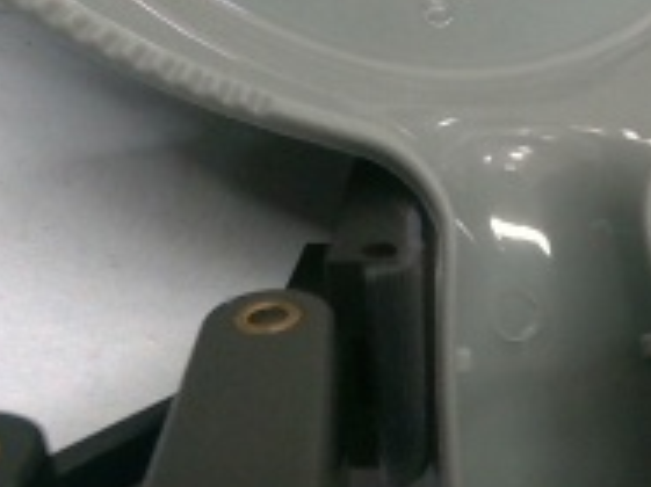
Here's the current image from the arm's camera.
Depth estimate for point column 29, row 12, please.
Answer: 8.7 centimeters.
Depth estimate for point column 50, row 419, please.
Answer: 10.2 centimeters.
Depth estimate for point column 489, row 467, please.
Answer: 8.2 centimeters.
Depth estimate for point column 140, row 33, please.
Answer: 9.1 centimeters.
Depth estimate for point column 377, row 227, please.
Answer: 8.7 centimeters.
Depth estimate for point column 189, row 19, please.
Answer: 10.6 centimeters.
